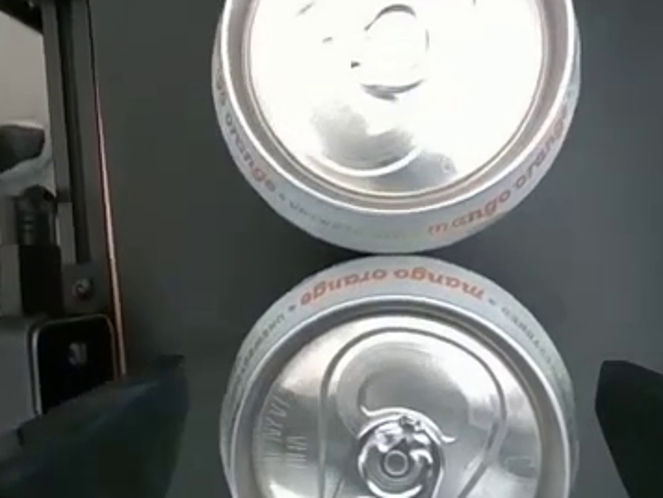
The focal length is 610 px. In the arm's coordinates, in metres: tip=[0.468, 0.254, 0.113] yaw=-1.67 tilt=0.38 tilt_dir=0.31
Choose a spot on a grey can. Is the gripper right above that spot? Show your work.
Grey can: pixel (400, 409)
Where the gripper would land: (396, 374)
Offset right in the image ≈ 0.002 m
Offset up in the image ≈ -0.003 m
Image right, in the arm's axes = (cos(yaw), sin(yaw)) = (cos(-1.67), sin(-1.67)) = (-0.099, -0.995)
Image up, in the arm's axes = (-sin(yaw), cos(yaw)) = (0.995, -0.099)
Move = offset right × image right + offset up × image up = 0.002 × (-0.099, -0.995) + (-0.003) × (0.995, -0.099) = (-0.003, -0.002) m
Target = tip + move = (0.468, 0.254) + (-0.003, -0.002) = (0.465, 0.252) m
Length of the move = √((-0.003)² + (-0.002)²) = 0.004 m
Lined up (within 0.02 m)? 0.004 < 0.02, so yes
